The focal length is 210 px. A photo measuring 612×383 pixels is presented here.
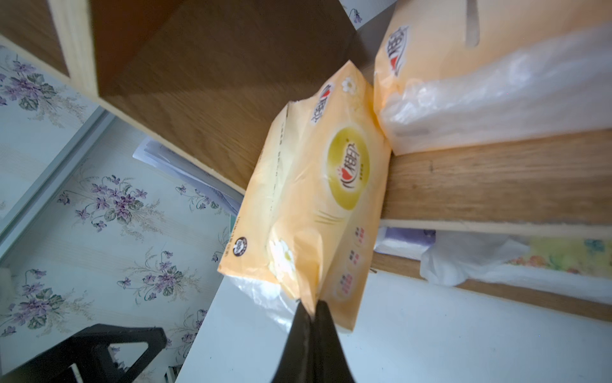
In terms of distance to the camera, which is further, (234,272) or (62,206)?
(62,206)

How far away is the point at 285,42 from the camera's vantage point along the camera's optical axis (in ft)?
0.672

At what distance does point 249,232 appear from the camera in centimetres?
12.2

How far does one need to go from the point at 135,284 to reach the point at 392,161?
0.624 meters

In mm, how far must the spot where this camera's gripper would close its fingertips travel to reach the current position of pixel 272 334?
322

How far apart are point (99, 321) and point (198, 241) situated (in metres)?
0.238

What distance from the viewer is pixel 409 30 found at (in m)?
0.104

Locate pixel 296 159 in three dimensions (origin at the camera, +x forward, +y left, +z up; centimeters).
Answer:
(11.4, 0.5, 1.5)

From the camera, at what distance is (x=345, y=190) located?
0.101 meters

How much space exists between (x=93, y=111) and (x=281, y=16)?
0.498 m

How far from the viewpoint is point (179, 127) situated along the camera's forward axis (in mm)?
141

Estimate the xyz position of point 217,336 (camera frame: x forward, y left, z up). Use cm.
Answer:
(45.8, 19.1, -29.0)

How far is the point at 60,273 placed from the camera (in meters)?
0.429

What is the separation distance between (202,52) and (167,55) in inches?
0.96

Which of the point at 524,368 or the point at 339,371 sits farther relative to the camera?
the point at 524,368

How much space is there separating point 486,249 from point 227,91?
0.218 metres

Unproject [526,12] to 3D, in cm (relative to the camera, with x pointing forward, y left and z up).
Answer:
(7.5, -7.7, 5.8)

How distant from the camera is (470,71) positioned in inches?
3.59

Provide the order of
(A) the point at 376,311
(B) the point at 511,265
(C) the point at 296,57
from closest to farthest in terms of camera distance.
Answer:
(B) the point at 511,265 < (C) the point at 296,57 < (A) the point at 376,311

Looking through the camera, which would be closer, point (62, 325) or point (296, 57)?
point (296, 57)

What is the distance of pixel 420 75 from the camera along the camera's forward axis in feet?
0.330

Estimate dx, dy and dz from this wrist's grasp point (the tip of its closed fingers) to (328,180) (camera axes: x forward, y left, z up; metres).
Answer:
(0.003, -0.009, 0.055)

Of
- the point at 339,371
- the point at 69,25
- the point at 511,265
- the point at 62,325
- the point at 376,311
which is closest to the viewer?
the point at 339,371

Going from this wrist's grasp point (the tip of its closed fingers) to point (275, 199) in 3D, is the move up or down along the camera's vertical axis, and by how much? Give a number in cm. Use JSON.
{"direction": "up", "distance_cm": 4.6}

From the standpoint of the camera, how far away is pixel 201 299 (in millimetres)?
584

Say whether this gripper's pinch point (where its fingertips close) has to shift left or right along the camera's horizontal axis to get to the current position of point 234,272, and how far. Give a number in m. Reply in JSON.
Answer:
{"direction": "left", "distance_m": 0.038}

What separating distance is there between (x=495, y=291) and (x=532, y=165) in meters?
0.158
